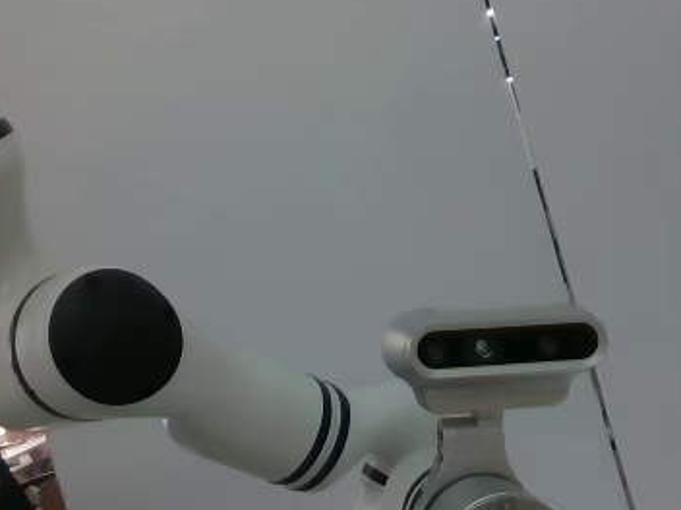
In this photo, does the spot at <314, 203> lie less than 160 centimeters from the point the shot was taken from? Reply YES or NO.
YES
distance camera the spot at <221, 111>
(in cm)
89.1 centimeters
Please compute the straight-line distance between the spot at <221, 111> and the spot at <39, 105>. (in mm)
135 millimeters
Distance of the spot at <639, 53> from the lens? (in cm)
86.5 centimeters
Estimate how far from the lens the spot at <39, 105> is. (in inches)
35.5 inches
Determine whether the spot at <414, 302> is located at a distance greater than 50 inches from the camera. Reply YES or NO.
NO
